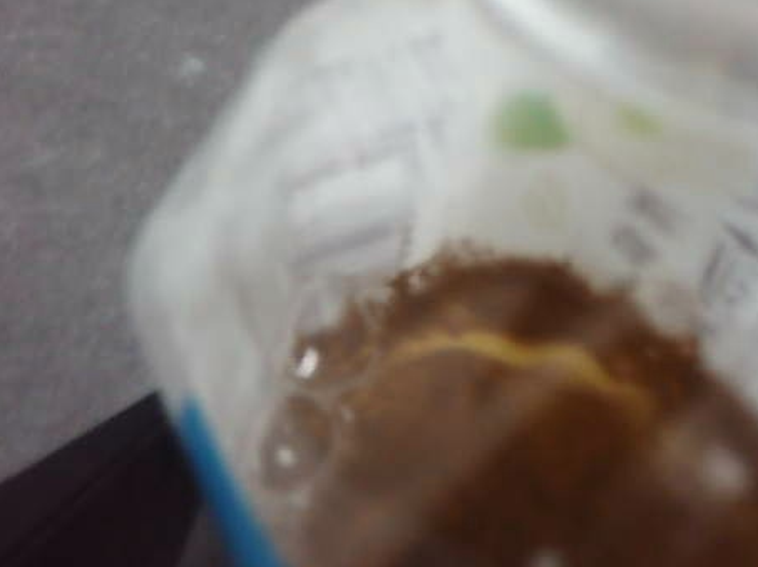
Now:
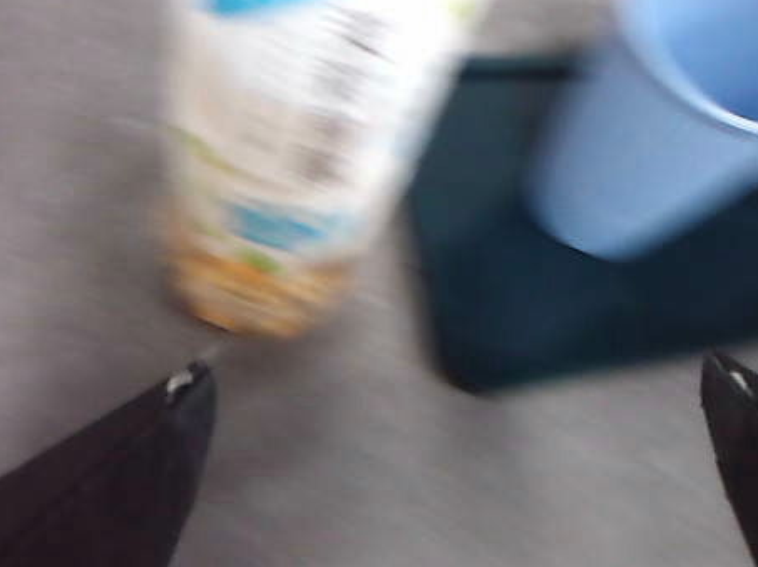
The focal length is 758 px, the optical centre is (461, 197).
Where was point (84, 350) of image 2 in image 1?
out of view
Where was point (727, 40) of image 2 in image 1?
out of view
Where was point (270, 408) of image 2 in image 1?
out of view
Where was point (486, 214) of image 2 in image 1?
out of view
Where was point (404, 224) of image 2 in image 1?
out of view
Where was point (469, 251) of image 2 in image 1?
out of view
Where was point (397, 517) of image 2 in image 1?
out of view
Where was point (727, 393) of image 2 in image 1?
on the gripper
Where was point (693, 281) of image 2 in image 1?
out of view
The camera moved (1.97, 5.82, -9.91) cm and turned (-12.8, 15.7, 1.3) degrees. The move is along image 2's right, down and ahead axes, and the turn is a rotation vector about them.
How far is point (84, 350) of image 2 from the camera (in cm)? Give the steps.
Match in image 1: out of view, so can't triangulate
Depth by eye: about 25.4 cm
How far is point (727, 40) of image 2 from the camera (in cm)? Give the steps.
Match in image 1: out of view, so can't triangulate
Depth by eye: about 29.4 cm
